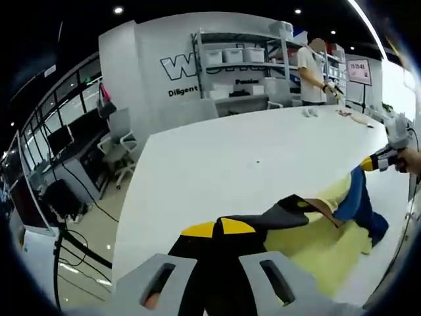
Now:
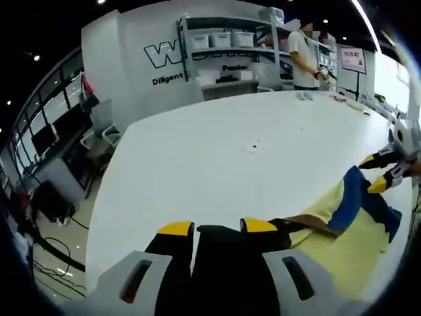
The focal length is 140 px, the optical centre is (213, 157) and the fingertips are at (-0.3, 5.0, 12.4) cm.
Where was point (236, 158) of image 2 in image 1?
[244, 170]
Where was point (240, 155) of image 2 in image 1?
[247, 168]
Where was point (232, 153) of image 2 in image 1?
[241, 166]
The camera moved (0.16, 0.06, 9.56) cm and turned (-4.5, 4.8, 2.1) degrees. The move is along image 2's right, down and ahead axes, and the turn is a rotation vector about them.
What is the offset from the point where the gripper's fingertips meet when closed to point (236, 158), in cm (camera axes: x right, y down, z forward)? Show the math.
Match in image 1: (244, 170)
Lens distortion: small
Without the rotation = (244, 170) rotated by (4.5, -4.8, -2.1) degrees = (232, 158)
Shift in x = 232 - 236 = -4 px, too small to triangulate
Depth: about 35.1 cm
Right of the camera = (x - centre x) * depth / focal length = (236 - 213) * 35.1 / 140 = 5.8 cm
Down from the camera = (y - centre y) * depth / focal length = (158 - 157) * 35.1 / 140 = 0.3 cm
Offset = (right, down, depth) - fingertips = (5.8, 0.3, 35.1) - (-0.3, 5.0, 12.4) = (6.1, -4.7, 22.7) cm
Between the fingers? no
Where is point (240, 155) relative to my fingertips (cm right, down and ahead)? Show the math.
Match in image 1: (247, 168)
Lens distortion: small
Without the rotation = (247, 168) rotated by (4.5, -4.8, -2.1) degrees = (235, 156)
Shift in x = 235 - 240 = -5 px, too small to triangulate
Depth: about 35.8 cm
Right of the camera = (x - centre x) * depth / focal length = (240 - 213) * 35.8 / 140 = 6.9 cm
Down from the camera = (y - centre y) * depth / focal length = (155 - 157) * 35.8 / 140 = -0.5 cm
Offset = (right, down, depth) - fingertips = (6.9, -0.5, 35.8) - (-0.3, 5.0, 12.4) = (7.2, -5.5, 23.4) cm
Between the fingers? no
